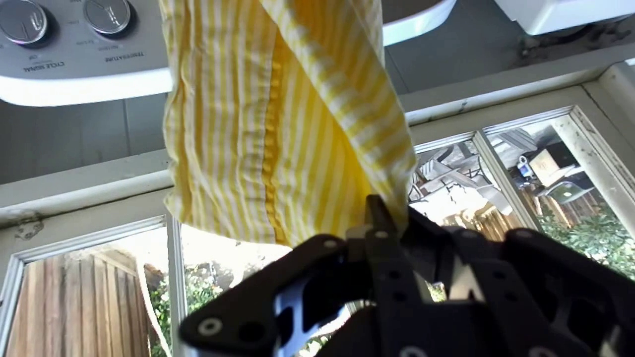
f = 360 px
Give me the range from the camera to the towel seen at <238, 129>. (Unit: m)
Somewhere near 0.193 m.
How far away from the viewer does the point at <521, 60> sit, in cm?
Maybe 84.3 cm.
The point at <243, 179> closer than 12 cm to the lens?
no
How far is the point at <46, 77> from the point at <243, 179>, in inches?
About 14.9 in, straight-line.
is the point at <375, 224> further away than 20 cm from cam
no
